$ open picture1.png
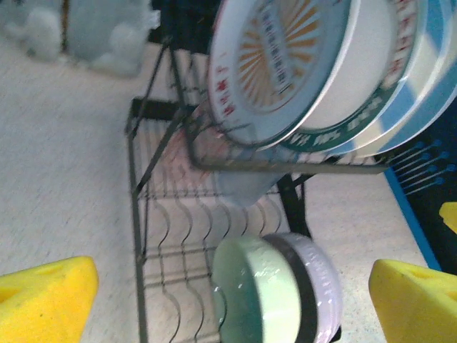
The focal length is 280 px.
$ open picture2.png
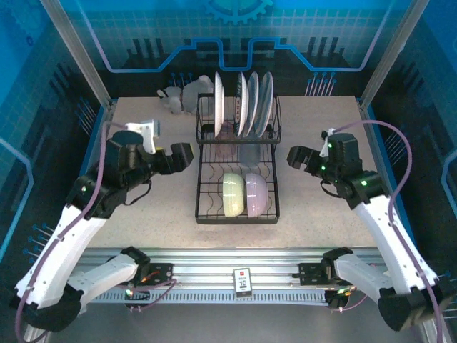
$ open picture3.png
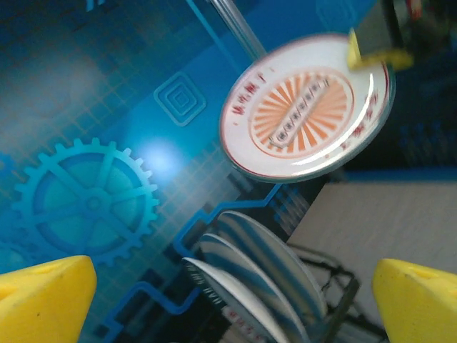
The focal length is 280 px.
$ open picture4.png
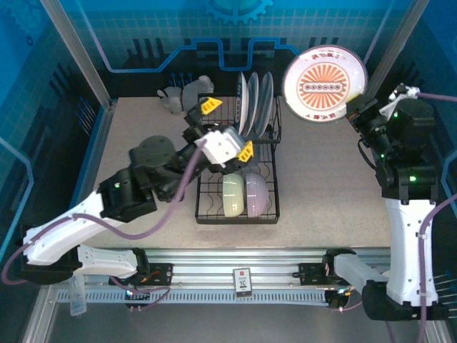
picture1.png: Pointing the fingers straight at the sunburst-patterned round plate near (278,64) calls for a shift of 2 inches to the right and 2 inches up.
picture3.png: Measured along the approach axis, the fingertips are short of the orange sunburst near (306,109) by 10 inches.
